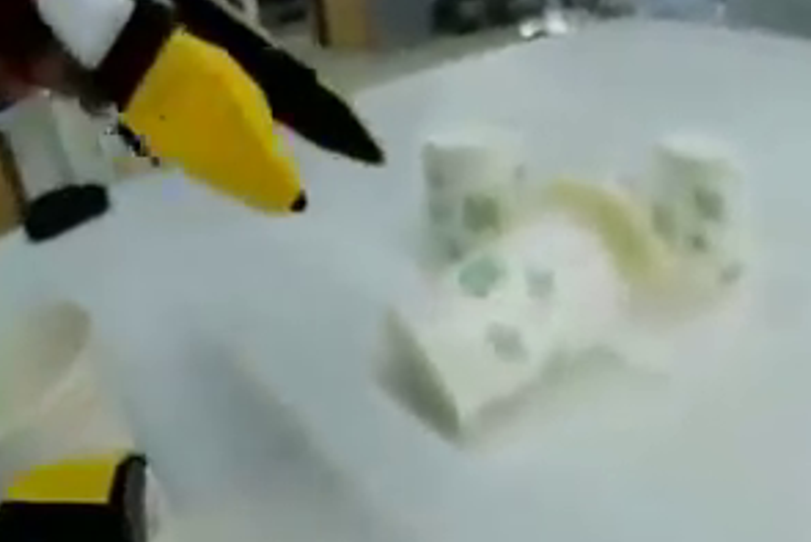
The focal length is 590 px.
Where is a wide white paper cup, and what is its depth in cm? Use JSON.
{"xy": [537, 298], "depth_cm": 21.7}
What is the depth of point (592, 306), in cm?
22.4
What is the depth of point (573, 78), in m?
0.73
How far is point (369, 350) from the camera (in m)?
0.28
